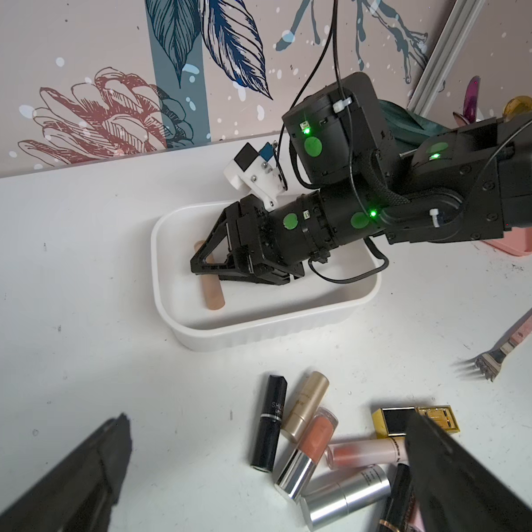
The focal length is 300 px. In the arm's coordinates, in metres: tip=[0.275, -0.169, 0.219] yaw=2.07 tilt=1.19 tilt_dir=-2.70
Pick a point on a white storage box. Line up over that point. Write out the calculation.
White storage box: pixel (278, 302)
Where the gripper would land: (234, 497)
Offset right in the picture ≈ 0.041 m
Offset up in the picture ≈ 0.182 m
Picture right, in the arm's axes = (cos(yaw), sin(yaw)) = (cos(2.07), sin(2.07)) = (-0.479, 0.878)
Picture up, in the arm's axes = (-sin(yaw), cos(yaw)) = (-0.878, -0.479)
Move = offset right × picture right + offset up × picture up = 0.041 × (-0.479, 0.878) + 0.182 × (-0.878, -0.479) = (-0.179, -0.051) m
Goal = tip + move = (0.275, -0.169) + (-0.179, -0.051) = (0.096, -0.220) m
Distance to move = √((-0.179)² + (-0.051)²) = 0.186 m
Lined up before the move (within 0.02 m)? 0.186 ≥ 0.02, so no
